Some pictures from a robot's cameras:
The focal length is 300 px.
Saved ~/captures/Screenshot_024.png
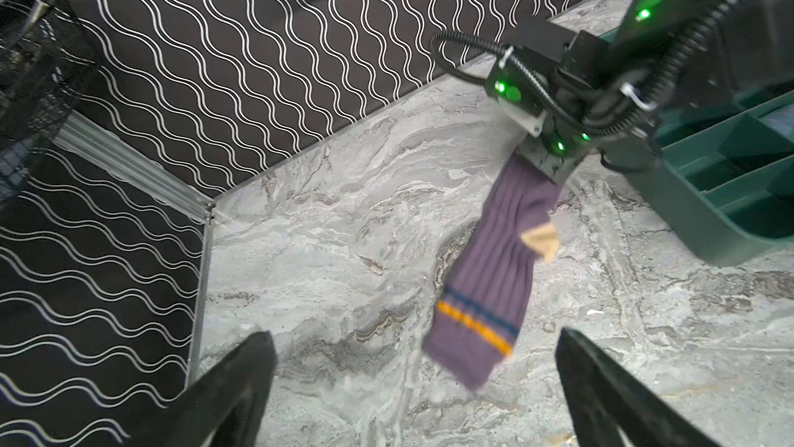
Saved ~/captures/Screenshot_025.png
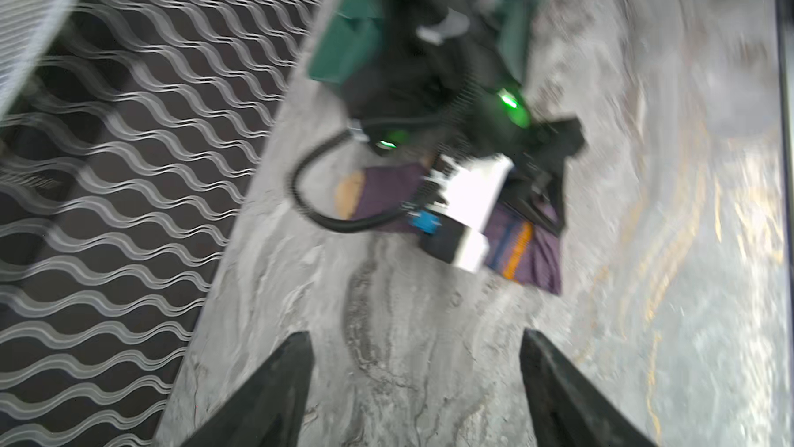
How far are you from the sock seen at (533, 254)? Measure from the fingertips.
Around 23.7 centimeters

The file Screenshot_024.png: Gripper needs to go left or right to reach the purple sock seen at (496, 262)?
Right

